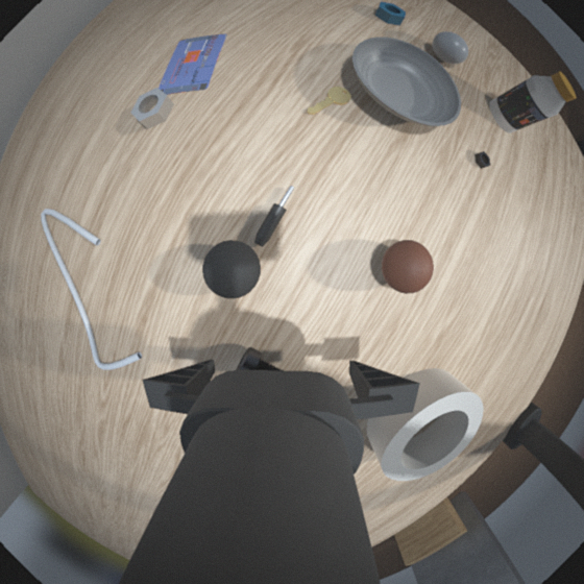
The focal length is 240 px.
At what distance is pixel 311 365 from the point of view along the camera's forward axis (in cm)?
19.3

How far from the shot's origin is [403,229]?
176 mm

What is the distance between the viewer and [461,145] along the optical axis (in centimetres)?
16.2

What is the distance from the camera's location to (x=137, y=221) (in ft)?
0.547

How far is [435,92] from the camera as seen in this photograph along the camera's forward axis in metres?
0.143

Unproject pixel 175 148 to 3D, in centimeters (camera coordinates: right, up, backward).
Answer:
(-9.7, 11.9, -15.7)

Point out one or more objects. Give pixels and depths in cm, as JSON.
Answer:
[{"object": "plug", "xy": [272, 219], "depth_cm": 16.1}, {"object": "bowl", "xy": [407, 81], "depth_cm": 14.6}, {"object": "nut", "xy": [148, 103], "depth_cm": 14.0}, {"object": "key", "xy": [331, 99], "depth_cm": 15.2}, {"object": "ball", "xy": [232, 269], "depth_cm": 13.8}]

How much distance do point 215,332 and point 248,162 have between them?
0.137 meters

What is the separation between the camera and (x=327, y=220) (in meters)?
0.173

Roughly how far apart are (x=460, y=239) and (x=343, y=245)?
0.382 ft

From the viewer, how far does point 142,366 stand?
189 mm

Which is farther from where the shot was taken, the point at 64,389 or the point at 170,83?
the point at 64,389

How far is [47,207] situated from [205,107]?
0.699 feet

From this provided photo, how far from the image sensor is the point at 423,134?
6.31 inches

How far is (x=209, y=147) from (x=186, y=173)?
0.028 meters

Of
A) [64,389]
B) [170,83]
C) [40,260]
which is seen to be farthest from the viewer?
[64,389]

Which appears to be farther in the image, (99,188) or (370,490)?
(370,490)

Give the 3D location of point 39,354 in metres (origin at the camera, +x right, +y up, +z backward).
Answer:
(-0.345, -0.085, -0.185)
